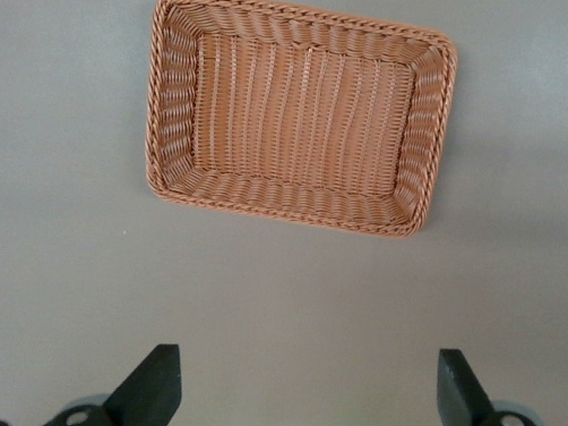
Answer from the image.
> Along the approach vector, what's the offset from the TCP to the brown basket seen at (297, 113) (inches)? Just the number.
16.3
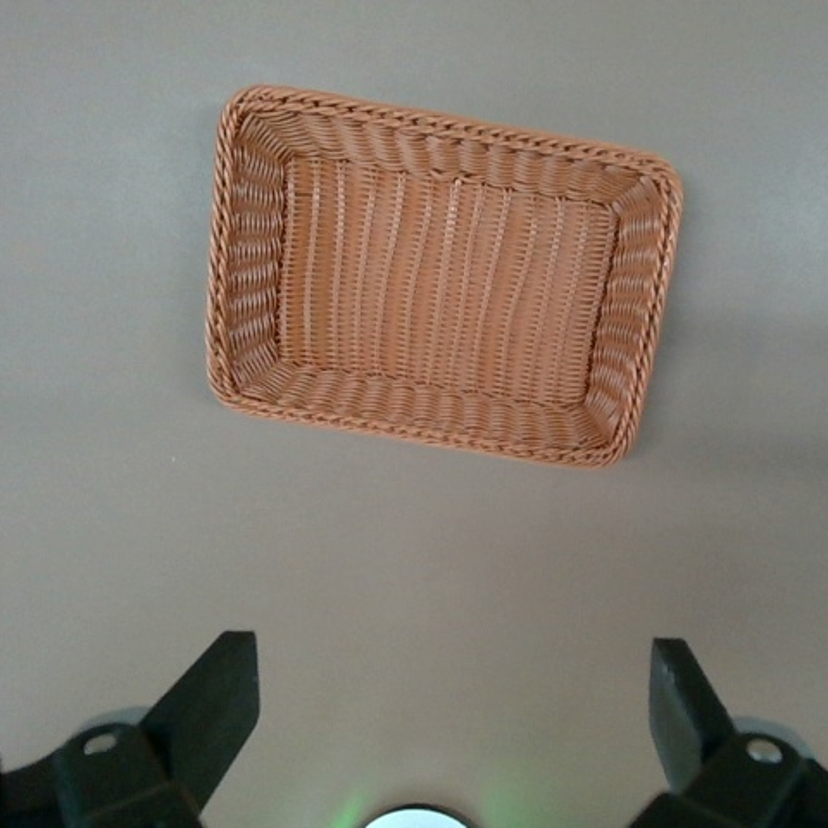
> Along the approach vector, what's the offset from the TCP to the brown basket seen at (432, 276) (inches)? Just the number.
16.3
